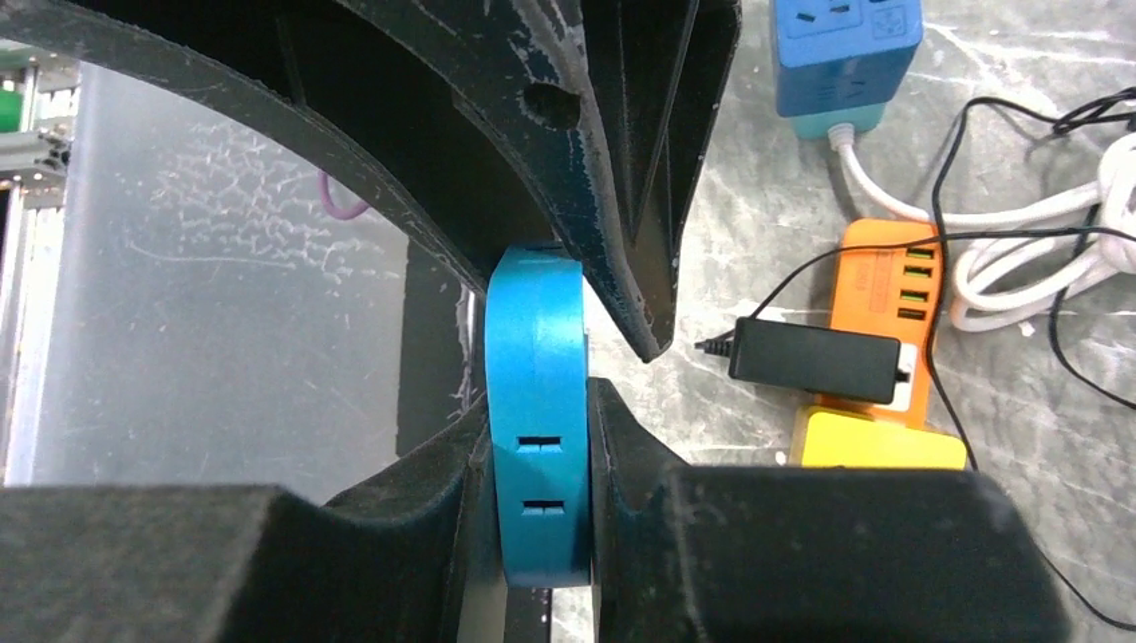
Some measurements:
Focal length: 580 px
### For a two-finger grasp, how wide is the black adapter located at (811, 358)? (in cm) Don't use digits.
Three centimetres.

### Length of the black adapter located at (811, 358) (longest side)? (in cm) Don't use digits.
Seven centimetres.

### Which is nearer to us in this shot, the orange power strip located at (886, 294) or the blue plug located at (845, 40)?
The blue plug.

